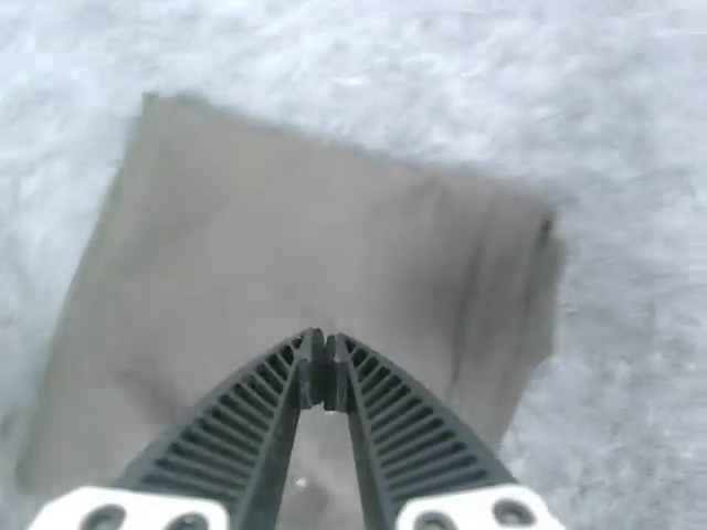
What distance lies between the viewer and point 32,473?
0.651 ft

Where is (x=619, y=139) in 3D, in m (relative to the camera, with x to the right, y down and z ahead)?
(0.108, -0.053, 0.211)

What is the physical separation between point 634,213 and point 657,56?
0.07 meters

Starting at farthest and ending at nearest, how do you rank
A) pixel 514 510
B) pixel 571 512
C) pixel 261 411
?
1. pixel 571 512
2. pixel 261 411
3. pixel 514 510

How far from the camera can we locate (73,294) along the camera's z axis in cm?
20.5

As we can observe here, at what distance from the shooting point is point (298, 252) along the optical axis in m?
0.20

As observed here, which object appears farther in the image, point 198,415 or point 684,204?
point 684,204

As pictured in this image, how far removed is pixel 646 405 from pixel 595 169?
0.10m

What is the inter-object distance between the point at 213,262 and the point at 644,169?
0.603 feet

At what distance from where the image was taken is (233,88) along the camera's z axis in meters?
0.21

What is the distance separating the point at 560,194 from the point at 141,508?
18.9 cm

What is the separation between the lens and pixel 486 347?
0.658 ft

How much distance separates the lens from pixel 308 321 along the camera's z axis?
202 millimetres

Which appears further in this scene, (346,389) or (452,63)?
(452,63)

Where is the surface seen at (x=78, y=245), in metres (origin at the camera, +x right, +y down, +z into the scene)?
(-0.117, -0.008, 0.207)

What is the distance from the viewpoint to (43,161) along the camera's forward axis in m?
0.21

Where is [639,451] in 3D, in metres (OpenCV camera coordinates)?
(0.108, 0.073, 0.196)

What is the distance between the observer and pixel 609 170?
21.0 cm

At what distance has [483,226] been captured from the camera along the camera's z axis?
206 mm

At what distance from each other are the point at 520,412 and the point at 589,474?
0.115 ft

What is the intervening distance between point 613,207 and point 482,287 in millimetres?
65

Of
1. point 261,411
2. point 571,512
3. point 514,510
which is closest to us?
point 514,510

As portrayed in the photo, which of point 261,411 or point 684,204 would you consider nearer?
point 261,411
